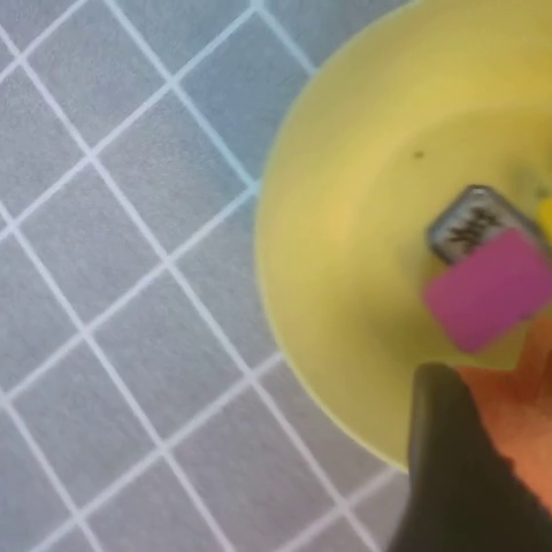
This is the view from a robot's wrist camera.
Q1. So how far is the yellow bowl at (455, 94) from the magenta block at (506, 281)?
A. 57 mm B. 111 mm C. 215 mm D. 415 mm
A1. A

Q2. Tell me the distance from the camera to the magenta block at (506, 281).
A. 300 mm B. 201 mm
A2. B

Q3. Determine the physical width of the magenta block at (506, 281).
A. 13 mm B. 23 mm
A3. B

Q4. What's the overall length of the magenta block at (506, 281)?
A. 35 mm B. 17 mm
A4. A

